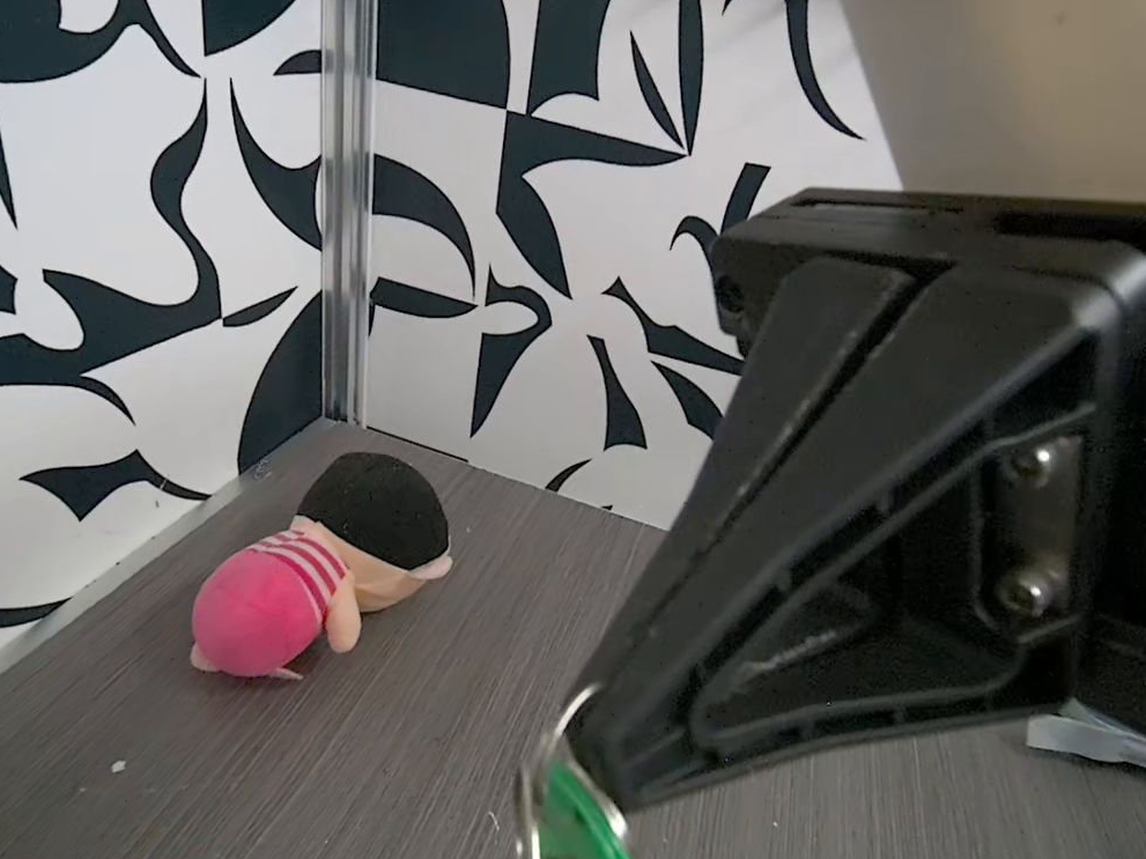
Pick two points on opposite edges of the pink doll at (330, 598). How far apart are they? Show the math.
Actual span ~ 8.1 cm
Edges: (279, 533), (359, 634)
Span in pixels = sqrt((359 - 279)**2 + (634 - 533)**2) = 129 px
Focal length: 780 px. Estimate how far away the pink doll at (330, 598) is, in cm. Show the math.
Distance from the camera = focal length * actual span / span in pixels = 780 * 8.1 / 129 = 49.0 cm
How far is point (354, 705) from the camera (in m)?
0.496
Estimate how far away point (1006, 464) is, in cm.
10.2
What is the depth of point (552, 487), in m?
0.816
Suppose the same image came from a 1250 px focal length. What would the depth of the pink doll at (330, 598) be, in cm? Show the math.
Distance from the camera = focal length * actual span / span in pixels = 1250 * 8.1 / 129 = 78.5 cm
